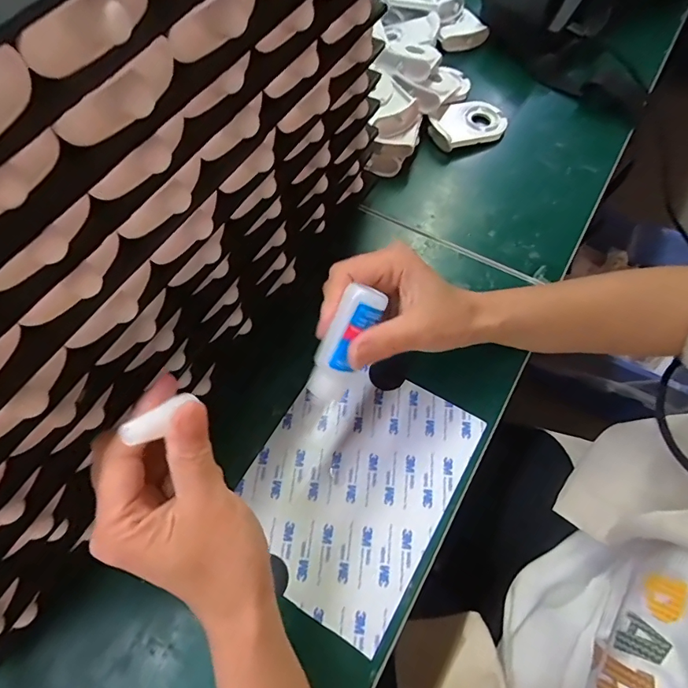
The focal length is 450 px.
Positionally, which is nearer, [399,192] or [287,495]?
[287,495]

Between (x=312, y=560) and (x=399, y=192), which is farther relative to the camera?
(x=399, y=192)

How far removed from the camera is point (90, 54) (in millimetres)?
158

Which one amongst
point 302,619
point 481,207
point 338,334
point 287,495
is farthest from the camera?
point 481,207

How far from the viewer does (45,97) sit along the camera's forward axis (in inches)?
6.13

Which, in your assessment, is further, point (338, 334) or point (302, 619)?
point (302, 619)

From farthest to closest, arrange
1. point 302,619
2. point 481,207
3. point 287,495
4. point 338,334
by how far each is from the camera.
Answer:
point 481,207 > point 287,495 > point 302,619 > point 338,334

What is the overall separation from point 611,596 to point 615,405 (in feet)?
0.685

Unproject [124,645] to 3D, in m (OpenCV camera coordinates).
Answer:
(-0.143, 0.196, 0.292)

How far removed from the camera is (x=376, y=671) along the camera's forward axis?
0.279 m

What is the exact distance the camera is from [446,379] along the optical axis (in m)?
0.357

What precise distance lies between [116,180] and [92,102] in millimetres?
33

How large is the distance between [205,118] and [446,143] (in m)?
0.306

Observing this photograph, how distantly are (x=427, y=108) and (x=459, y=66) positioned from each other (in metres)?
0.131

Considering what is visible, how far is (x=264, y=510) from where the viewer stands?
0.323m

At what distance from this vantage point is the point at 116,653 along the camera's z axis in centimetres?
28.8

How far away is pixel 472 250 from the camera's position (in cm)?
41.4

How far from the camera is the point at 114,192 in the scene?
19.9cm

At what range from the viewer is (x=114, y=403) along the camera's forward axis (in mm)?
272

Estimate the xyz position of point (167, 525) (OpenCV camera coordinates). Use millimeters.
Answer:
(-83, 85, 210)

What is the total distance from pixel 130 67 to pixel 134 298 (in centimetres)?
10.4

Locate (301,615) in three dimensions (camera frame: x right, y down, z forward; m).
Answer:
(-0.027, 0.177, 0.293)

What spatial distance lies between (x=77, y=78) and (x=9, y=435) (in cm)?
15.9
